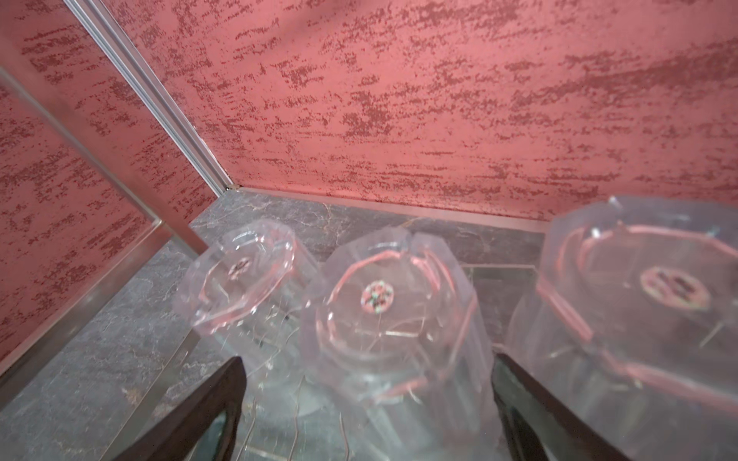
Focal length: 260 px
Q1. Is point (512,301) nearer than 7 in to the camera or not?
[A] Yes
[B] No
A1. [B] No

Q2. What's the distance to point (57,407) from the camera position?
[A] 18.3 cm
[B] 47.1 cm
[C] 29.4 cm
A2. [C] 29.4 cm

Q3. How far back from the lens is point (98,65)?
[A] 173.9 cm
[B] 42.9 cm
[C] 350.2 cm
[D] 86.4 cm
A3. [B] 42.9 cm

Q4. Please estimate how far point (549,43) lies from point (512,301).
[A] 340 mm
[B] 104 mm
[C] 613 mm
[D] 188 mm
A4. [D] 188 mm

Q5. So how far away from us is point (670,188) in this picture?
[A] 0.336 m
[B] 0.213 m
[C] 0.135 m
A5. [B] 0.213 m

